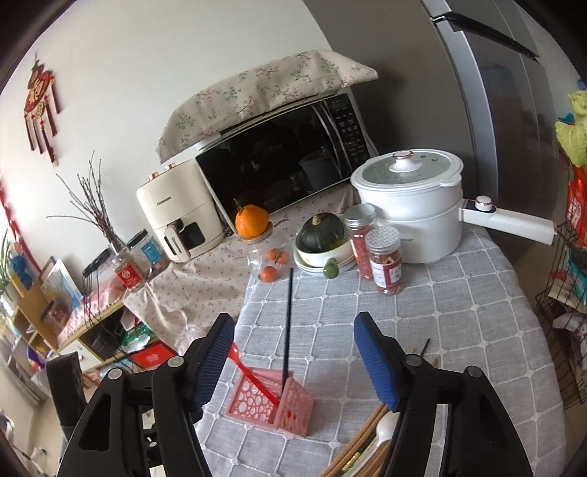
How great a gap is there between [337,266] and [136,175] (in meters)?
0.866

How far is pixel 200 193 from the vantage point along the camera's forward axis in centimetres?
63.0

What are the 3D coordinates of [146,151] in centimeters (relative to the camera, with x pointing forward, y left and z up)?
(68.5, 59.7, 42.8)

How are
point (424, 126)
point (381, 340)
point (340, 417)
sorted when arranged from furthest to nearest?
point (424, 126), point (340, 417), point (381, 340)

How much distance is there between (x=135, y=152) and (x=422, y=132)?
3.416 ft

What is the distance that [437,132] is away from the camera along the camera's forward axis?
0.461 metres

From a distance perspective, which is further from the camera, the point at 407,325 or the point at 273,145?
the point at 273,145

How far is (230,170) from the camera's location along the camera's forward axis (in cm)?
53.0

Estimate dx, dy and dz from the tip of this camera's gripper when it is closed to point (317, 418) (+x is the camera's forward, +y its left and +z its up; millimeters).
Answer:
(137, -30, -195)

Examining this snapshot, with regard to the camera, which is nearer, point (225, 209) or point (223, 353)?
point (223, 353)

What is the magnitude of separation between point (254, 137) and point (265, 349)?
1.609 feet

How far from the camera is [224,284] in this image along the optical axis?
0.722m

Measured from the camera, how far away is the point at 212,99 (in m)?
0.415

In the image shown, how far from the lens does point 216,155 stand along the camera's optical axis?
500 millimetres

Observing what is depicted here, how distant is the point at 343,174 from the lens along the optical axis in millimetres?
601

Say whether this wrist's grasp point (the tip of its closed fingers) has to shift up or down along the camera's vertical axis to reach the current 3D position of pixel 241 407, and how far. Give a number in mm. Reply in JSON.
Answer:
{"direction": "down", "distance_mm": 159}

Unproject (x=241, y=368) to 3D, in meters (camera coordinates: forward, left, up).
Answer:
(0.264, 0.070, -0.143)

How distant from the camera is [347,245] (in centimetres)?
44.7

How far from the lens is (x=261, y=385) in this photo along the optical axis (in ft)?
0.864

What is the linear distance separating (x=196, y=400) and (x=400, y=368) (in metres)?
0.075

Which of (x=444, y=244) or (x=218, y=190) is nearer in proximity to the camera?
(x=444, y=244)

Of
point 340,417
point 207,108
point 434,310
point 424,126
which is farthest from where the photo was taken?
point 424,126

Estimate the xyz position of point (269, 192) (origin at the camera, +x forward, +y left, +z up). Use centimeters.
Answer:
(58.7, 7.0, 17.8)

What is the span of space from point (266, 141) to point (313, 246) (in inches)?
11.59

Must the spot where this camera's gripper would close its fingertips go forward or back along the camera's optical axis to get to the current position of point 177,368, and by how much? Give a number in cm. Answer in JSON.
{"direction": "back", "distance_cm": 6.1}

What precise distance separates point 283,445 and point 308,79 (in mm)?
739

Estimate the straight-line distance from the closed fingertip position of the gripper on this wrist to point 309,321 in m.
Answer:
0.307
